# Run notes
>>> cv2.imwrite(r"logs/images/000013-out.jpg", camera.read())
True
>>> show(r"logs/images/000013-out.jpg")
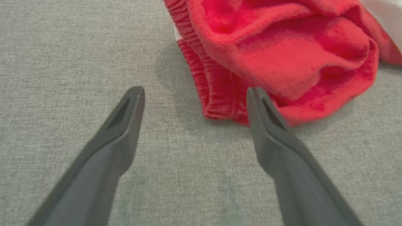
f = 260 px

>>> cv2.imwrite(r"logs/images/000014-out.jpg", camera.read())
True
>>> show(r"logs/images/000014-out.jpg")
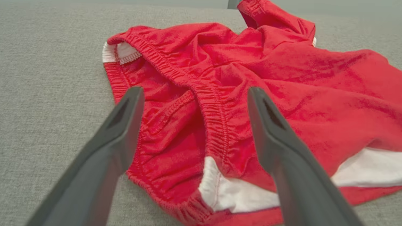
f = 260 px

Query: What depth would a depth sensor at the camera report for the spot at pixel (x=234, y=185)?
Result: Roughly 6.9 inches.
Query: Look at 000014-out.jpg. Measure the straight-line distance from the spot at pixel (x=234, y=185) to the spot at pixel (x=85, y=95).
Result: Roughly 5.6 inches.
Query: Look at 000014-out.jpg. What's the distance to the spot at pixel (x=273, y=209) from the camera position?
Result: Roughly 6.9 inches.
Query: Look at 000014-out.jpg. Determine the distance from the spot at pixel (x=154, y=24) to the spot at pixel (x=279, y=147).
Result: Roughly 11.2 inches.
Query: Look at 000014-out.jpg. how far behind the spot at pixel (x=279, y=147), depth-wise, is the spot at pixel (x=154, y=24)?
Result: Roughly 9.5 inches.
